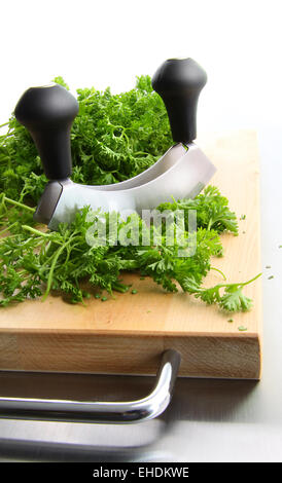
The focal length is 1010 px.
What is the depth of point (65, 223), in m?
0.874
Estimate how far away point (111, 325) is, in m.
0.800
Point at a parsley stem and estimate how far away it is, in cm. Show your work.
Position in the image: (53, 268)
Endpoints: (42, 301), (70, 238)
Apparent size = √((70 - 42)² + (301 - 238)²) = 69 px
True size ≈ 5.8 cm
Distance from the camera = focal length · true size / apparent size = 1010 · 5.8 / 69 = 84.9 cm
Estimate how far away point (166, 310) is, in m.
0.812
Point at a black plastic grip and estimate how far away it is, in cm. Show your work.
Position in the image: (49, 125)
Endpoints: (42, 86), (61, 179)
Apparent size = √((61 - 42)² + (179 - 86)²) = 95 px
True size ≈ 8.0 cm
Distance from the camera = focal length · true size / apparent size = 1010 · 8.0 / 95 = 85.1 cm
